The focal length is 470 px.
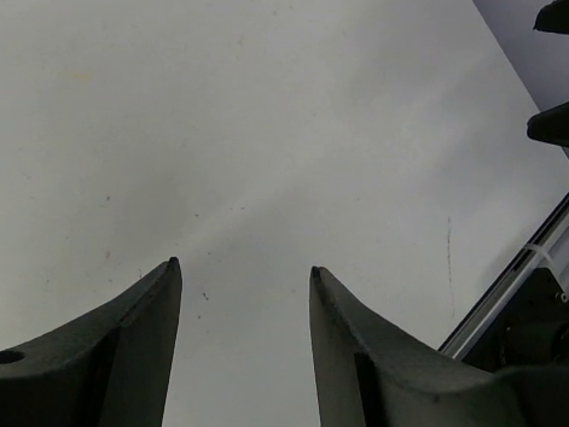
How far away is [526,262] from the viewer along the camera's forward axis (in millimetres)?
520

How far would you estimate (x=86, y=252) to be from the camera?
328 millimetres

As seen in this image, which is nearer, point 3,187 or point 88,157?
point 3,187

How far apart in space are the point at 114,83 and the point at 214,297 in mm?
182

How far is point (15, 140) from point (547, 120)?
326 mm

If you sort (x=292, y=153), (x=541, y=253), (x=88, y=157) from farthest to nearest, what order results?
(x=541, y=253)
(x=292, y=153)
(x=88, y=157)

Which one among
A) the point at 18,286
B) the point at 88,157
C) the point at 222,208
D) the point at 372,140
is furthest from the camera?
the point at 372,140

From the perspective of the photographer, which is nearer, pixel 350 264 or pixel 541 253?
pixel 350 264

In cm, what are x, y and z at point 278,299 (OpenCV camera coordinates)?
(-0.5, 7.1, 38.8)

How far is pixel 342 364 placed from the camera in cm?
8.9

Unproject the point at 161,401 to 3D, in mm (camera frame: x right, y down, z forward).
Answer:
(-32, 49, 120)

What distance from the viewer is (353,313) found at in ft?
0.340

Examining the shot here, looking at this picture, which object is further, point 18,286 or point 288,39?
point 288,39

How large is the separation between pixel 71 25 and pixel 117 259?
18.1cm

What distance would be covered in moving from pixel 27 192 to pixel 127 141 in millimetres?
80

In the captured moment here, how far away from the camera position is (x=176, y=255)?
35.8 centimetres

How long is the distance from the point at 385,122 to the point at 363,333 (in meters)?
0.405

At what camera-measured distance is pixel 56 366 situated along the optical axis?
68 millimetres

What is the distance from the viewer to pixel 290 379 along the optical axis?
0.381 metres

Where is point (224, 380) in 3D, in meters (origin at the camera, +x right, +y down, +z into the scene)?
(-0.046, 0.128, 0.357)

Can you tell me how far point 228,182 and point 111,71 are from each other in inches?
4.90

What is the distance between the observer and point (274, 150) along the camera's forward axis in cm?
41.0

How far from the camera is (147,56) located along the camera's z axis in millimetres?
373
